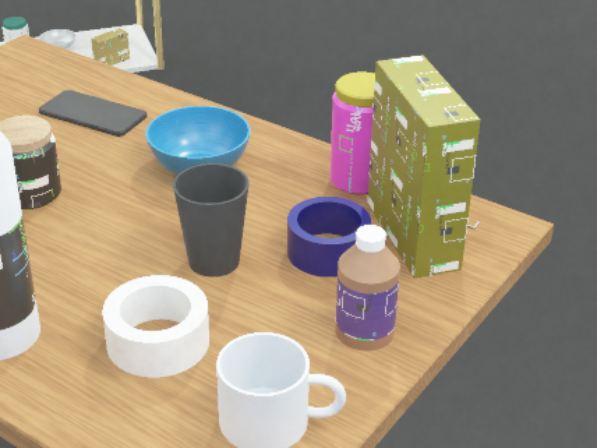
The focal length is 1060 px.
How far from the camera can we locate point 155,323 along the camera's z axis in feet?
3.863

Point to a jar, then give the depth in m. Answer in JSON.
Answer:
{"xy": [32, 159], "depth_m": 1.311}

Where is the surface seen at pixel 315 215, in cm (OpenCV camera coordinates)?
(2.1, -1.0, 130.1)

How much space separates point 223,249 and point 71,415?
0.268 m

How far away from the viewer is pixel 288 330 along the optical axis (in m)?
1.171

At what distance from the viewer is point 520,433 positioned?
2070mm

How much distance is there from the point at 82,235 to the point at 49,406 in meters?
0.297

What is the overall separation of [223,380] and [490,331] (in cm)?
140.5

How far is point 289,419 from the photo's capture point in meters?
1.010

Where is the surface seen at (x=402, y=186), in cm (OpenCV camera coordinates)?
(12.1, -4.4, 123.7)

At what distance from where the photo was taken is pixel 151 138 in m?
1.421

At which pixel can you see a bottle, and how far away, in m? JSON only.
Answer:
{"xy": [367, 292], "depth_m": 1.100}

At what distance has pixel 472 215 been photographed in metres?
1.358

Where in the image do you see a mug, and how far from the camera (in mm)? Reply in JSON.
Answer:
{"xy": [268, 374], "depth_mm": 1081}

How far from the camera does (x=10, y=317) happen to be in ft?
3.611

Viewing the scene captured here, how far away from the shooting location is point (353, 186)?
4.530 ft
